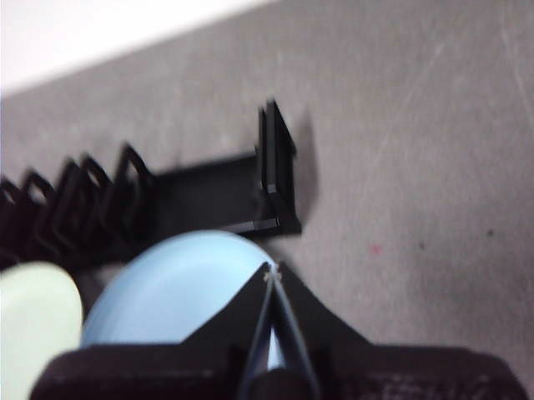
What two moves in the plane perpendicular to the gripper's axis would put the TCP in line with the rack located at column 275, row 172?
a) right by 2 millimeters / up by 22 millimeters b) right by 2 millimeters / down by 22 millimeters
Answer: b
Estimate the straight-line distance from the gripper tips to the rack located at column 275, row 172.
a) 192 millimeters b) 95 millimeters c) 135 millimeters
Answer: a
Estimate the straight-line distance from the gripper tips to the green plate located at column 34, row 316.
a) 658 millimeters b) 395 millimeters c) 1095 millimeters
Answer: b
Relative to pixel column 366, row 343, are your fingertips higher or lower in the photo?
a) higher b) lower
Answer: a
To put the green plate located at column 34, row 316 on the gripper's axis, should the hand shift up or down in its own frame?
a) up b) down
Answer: b
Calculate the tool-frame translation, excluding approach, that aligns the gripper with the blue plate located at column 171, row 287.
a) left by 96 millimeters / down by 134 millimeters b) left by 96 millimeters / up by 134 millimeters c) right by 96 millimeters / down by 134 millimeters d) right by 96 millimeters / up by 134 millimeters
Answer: a
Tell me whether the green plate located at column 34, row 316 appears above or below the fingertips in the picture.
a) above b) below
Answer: b
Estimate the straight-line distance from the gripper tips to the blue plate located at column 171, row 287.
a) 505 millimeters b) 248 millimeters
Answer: b
